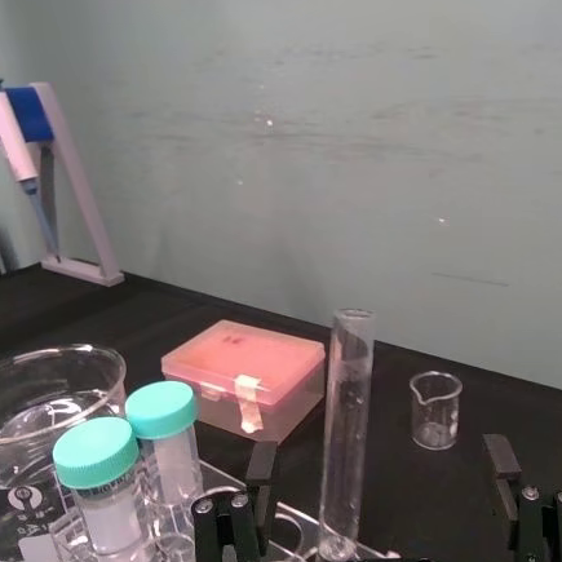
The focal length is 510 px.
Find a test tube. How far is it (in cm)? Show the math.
Pixel: (350, 348)
Edges: (324, 437), (365, 440)
Apparent size = √((365 − 324)² + (440 − 437)²) = 41 px
Real size ≈ 1.8 cm
Depth = focal length × real size / apparent size = 510 × 1.8 / 41 = 22.4 cm
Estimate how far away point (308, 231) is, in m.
0.93
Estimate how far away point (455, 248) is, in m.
0.78
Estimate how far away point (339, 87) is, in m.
0.79
